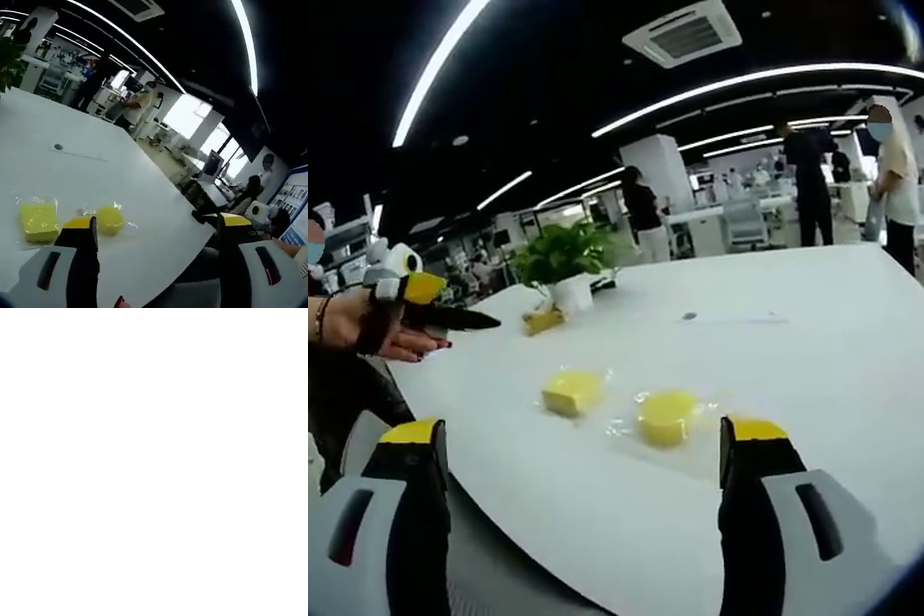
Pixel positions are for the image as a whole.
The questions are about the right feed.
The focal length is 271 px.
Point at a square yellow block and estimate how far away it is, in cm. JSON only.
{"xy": [571, 390], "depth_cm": 44.8}
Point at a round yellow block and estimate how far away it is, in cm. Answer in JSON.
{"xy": [666, 417], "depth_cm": 31.6}
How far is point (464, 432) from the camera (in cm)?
46.7
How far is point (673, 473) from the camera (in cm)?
26.5
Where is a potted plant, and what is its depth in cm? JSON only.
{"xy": [571, 263], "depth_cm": 90.0}
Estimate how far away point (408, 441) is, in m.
0.08
